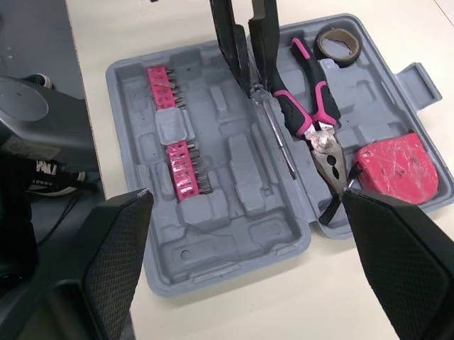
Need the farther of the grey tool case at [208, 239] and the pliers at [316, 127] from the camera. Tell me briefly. The pliers is further.
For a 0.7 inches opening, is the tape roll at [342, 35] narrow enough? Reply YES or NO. NO
